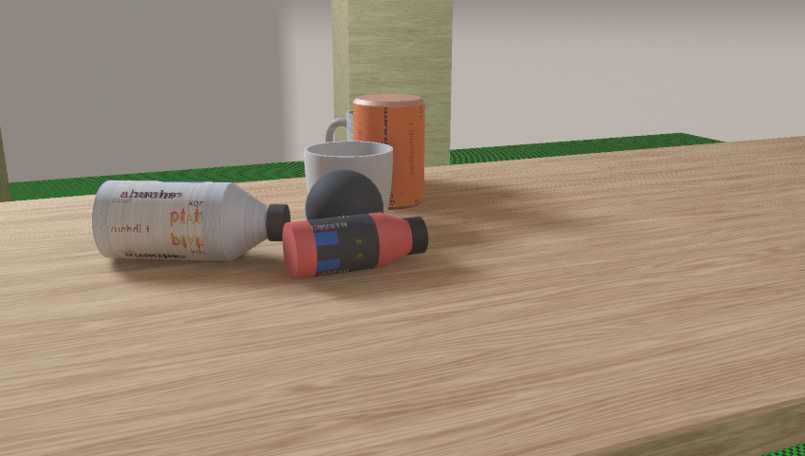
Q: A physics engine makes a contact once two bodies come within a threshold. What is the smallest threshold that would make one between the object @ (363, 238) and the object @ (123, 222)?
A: 0.8 cm
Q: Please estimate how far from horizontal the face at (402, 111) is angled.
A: 90°
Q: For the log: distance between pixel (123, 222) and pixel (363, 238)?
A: 18.7 cm
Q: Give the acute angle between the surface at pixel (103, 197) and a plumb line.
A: 50°
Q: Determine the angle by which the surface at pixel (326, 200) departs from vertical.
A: 25°
